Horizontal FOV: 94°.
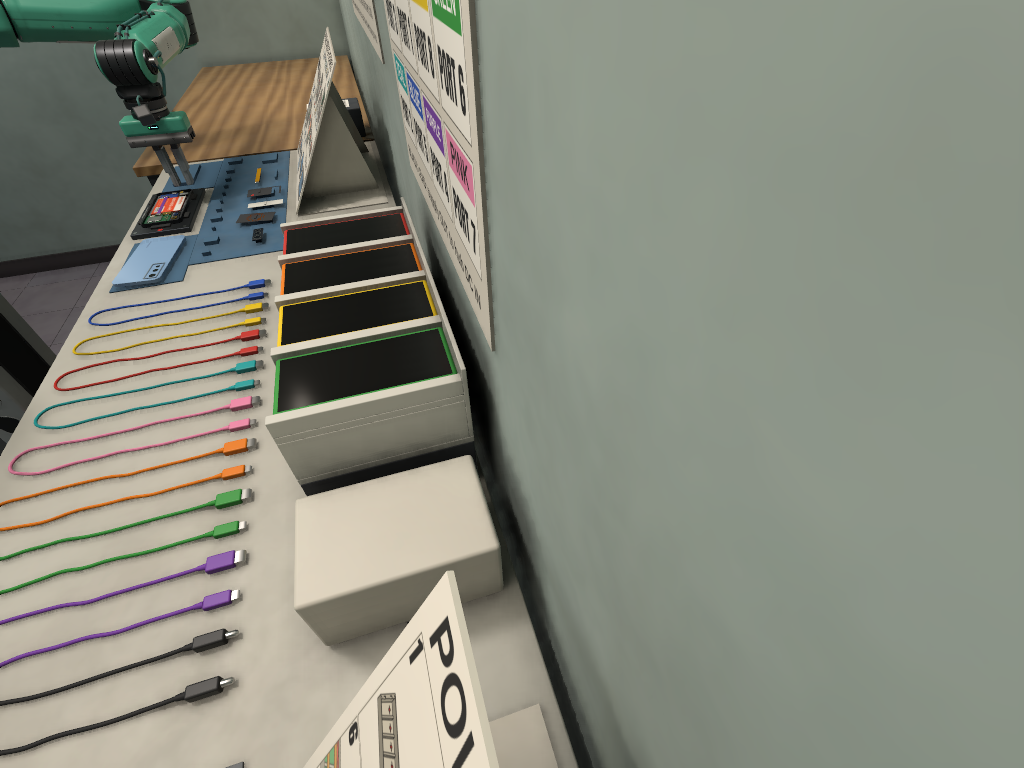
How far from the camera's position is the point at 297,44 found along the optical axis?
215.7cm

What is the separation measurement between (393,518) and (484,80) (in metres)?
0.323

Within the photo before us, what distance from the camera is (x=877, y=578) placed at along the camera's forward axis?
3.28 inches

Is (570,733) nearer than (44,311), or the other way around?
(570,733)

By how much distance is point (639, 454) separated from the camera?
166 mm

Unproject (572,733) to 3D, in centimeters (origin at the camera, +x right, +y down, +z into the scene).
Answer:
(5.5, 32.0, 44.1)

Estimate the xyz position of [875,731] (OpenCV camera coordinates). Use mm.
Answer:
(69, 66, 91)

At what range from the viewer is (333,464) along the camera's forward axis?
1.452 feet

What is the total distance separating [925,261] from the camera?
65mm

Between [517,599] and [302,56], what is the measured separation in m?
2.614

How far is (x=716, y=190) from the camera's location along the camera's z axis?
10.0 centimetres

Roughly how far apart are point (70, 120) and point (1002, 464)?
3073 millimetres

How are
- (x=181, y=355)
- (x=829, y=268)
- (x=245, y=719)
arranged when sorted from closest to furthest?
1. (x=829, y=268)
2. (x=245, y=719)
3. (x=181, y=355)

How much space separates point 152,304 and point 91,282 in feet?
7.155

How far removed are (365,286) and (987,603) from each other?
1.762 feet

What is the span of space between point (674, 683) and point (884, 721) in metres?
0.106

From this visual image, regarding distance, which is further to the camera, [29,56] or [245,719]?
[29,56]

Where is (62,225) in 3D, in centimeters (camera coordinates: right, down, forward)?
(-219.1, -77.3, 234.5)

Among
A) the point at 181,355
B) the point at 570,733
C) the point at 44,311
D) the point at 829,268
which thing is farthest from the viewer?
the point at 44,311

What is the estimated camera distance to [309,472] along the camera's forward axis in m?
0.440

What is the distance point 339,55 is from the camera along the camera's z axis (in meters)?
2.228

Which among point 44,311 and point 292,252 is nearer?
point 292,252

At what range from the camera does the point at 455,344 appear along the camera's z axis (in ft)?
1.433
